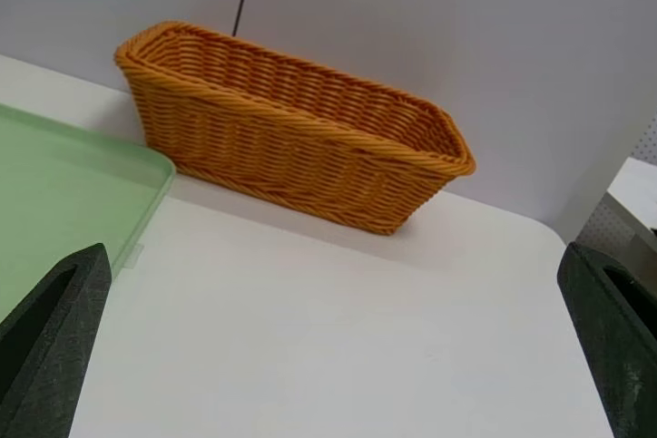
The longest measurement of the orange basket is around 25.4 centimeters.
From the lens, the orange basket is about 44.7 centimeters away.
